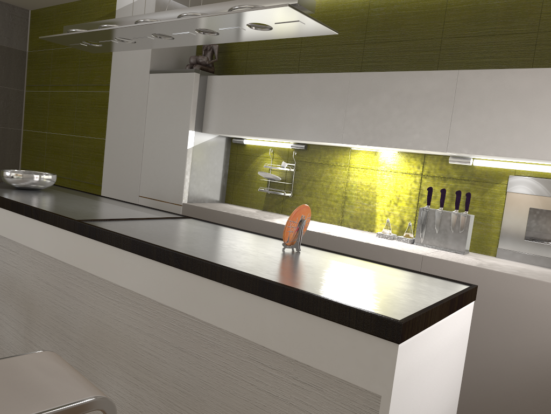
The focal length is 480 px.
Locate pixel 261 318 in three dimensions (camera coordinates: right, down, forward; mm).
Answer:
(-42, 328, 1410)

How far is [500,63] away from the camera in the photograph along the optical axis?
2.69 meters

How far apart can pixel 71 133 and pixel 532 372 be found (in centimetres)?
418

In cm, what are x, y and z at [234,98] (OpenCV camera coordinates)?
(-30, -79, 347)

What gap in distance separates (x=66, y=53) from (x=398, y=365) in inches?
179

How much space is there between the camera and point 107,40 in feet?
7.94

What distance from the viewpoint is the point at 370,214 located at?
10.4ft

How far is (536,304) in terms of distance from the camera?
217 cm

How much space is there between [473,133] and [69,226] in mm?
1999

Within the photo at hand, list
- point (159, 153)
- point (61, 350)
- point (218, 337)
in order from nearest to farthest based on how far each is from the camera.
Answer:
point (218, 337) < point (61, 350) < point (159, 153)

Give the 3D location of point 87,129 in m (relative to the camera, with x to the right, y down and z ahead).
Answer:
(-1.73, -0.71, 4.39)

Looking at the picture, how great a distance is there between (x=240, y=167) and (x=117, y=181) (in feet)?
3.63

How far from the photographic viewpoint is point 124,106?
406cm

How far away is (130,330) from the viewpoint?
2.14m

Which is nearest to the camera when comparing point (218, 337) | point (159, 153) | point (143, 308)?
point (218, 337)

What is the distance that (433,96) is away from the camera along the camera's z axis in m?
2.58

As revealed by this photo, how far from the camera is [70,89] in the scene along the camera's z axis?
15.0 ft

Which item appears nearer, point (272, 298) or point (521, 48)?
point (272, 298)

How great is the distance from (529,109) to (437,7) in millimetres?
985

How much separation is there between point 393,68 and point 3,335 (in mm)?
2946

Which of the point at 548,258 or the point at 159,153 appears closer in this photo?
the point at 548,258

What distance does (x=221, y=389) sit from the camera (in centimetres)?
179

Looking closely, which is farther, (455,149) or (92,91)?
(92,91)
